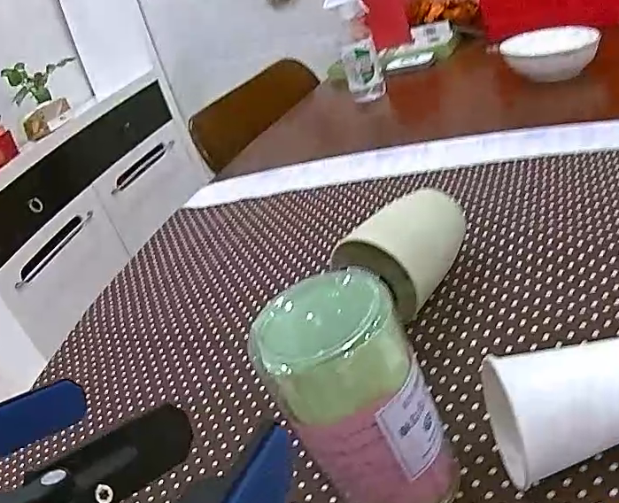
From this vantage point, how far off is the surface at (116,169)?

Around 1.57 meters

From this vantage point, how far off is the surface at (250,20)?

Around 1.52 meters

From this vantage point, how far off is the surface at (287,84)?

Around 1.24 meters

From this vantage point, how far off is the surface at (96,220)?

Around 1.49 meters

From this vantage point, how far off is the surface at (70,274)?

Around 1.39 meters

